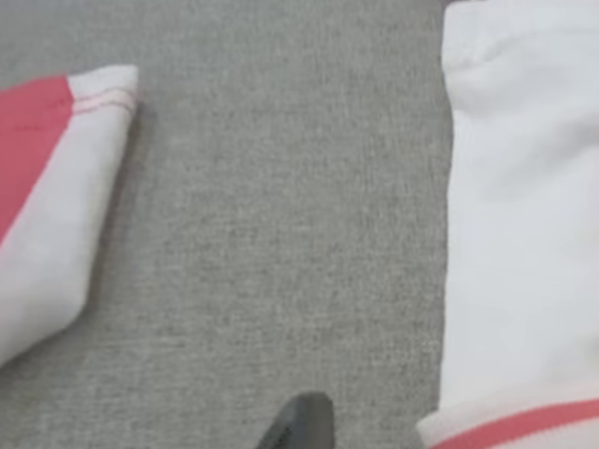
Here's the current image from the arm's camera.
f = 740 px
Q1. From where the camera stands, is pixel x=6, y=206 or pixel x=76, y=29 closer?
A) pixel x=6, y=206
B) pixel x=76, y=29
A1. A

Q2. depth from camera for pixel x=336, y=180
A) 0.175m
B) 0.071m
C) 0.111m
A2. A

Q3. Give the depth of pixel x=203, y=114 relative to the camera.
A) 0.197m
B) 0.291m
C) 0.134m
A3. A

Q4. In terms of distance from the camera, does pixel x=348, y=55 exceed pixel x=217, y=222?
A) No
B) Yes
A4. B

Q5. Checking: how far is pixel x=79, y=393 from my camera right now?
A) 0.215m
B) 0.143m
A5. B

